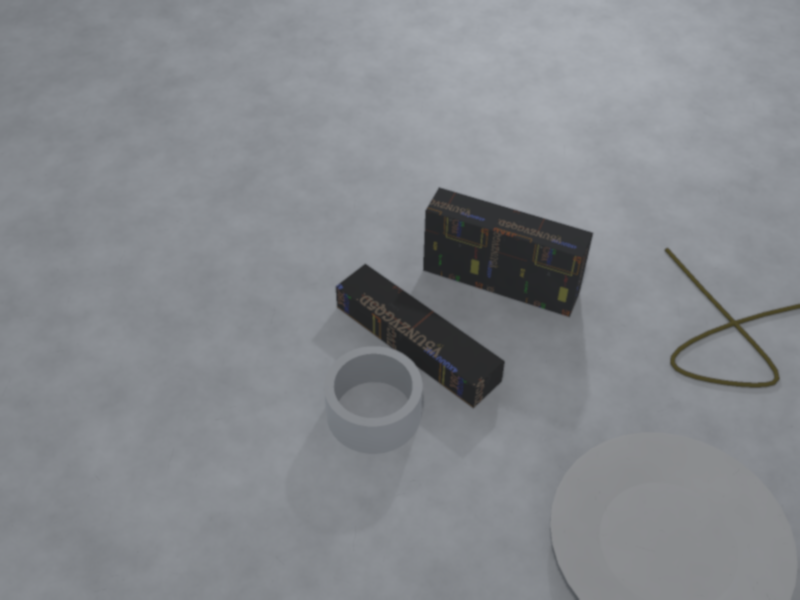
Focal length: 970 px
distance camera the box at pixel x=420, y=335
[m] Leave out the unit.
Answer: 0.988
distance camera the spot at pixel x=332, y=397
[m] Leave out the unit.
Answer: 0.924
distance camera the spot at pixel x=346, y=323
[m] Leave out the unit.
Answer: 1.045
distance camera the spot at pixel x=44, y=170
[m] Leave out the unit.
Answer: 1.199
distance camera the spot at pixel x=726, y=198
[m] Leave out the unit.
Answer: 1.177
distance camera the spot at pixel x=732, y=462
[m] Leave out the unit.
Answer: 0.916
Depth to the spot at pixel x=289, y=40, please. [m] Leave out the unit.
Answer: 1.382
